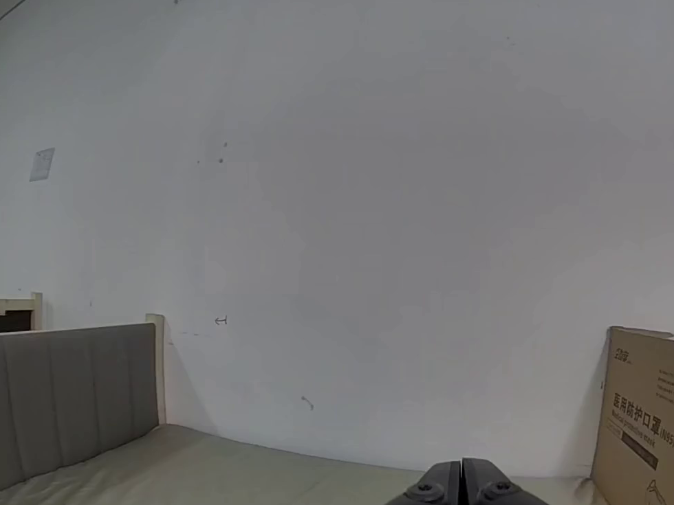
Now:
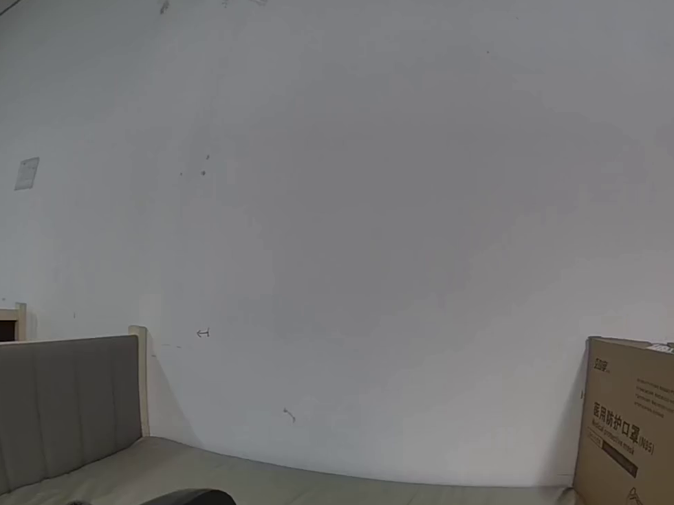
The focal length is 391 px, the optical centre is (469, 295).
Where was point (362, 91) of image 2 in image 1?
[381, 77]
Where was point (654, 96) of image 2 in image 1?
out of view
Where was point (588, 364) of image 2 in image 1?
[608, 354]
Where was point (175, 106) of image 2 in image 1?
[191, 94]
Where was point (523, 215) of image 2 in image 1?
[545, 203]
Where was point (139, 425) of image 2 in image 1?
[156, 413]
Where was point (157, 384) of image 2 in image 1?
[174, 372]
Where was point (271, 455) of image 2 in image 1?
[288, 443]
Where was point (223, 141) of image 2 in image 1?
[240, 129]
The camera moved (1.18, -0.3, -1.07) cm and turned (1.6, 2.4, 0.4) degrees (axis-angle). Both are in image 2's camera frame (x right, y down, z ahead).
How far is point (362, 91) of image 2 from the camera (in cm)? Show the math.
In image 1: (381, 77)
Lens distortion: too large to triangulate
Depth by eye ~ 116.8 cm
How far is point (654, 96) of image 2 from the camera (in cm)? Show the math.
In image 1: out of view, so can't triangulate
Depth by eye ~ 123.6 cm
